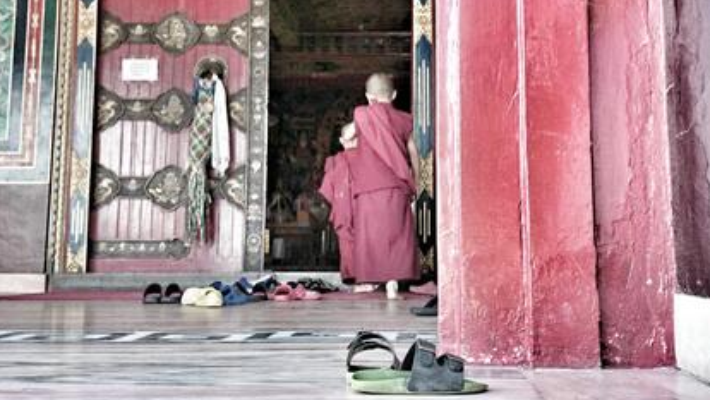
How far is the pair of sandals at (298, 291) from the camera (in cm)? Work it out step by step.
Edges: (269, 295), (321, 293)
Physical size ≈ 26.6 cm
Size in pixels = √((321 − 269)² + (295 − 293)²) = 52 px
Focal length ≈ 890 px
Distance from the camera = focal length × physical size / size in pixels = 890 × 26.6 / 52 = 455.3 cm
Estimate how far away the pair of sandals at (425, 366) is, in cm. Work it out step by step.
Edges: (348, 385), (488, 385)
Physical size ≈ 19.3 cm
Size in pixels = 488 − 348 = 140 px
Distance from the camera = focal length × physical size / size in pixels = 890 × 19.3 / 140 = 122.7 cm
